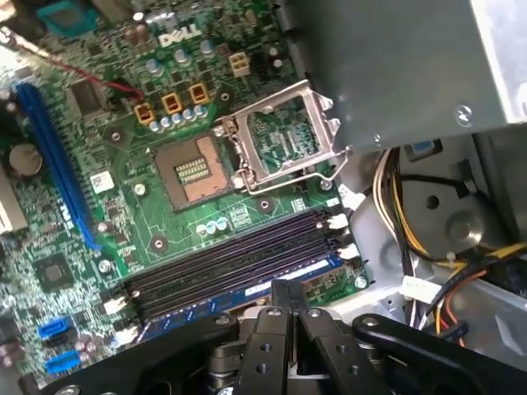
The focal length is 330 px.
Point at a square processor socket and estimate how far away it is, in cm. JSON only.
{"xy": [191, 170], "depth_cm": 21.3}
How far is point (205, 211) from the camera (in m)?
0.22
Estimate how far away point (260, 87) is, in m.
0.21
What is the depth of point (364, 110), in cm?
15.4
